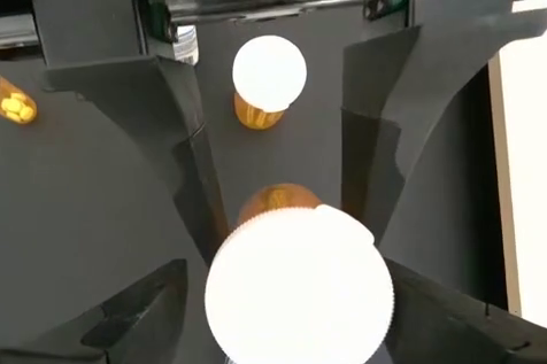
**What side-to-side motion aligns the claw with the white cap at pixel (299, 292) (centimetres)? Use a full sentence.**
Seen from the wrist camera, the white cap at pixel (299, 292) is offset from the fingertips by 0.4 cm right.

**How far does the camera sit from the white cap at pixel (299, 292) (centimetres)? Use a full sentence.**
The white cap at pixel (299, 292) appears at a camera distance of 9.0 cm.

